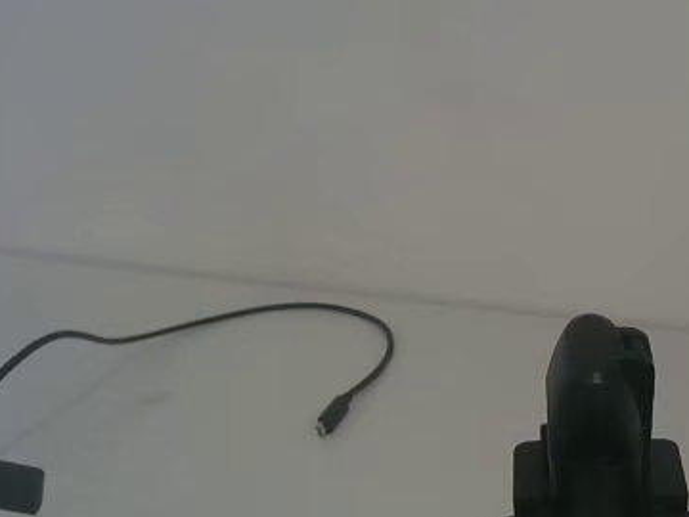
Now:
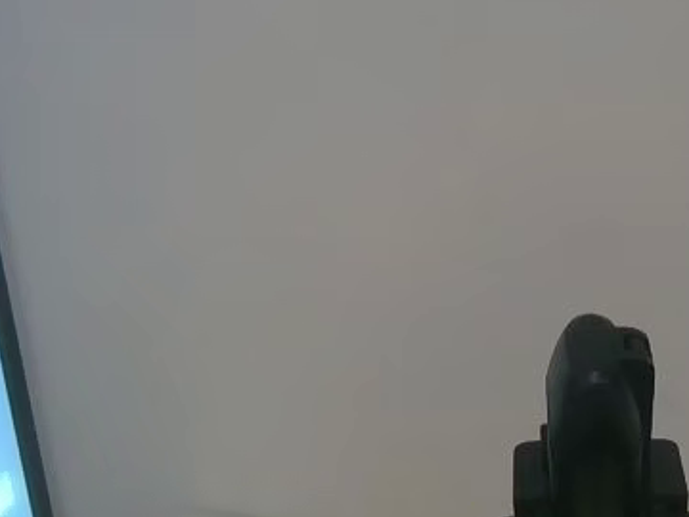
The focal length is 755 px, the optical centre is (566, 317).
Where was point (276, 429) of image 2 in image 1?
[54, 141]
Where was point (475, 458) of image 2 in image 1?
[295, 169]
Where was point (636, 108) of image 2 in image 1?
out of view
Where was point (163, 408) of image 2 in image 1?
out of view
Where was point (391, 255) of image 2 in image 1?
out of view
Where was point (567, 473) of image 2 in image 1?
on the gripper
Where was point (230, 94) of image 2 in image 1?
out of view
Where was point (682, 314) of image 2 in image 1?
out of view
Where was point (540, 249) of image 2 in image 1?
out of view
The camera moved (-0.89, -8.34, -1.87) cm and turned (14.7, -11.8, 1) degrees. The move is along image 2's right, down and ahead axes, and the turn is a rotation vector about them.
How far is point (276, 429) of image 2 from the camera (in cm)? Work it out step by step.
In image 1: (54, 141)
Lens distortion: too large to triangulate
Estimated depth ~ 78.1 cm
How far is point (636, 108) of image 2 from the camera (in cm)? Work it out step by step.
In image 1: out of view, so can't triangulate
Estimated depth ~ 55.6 cm
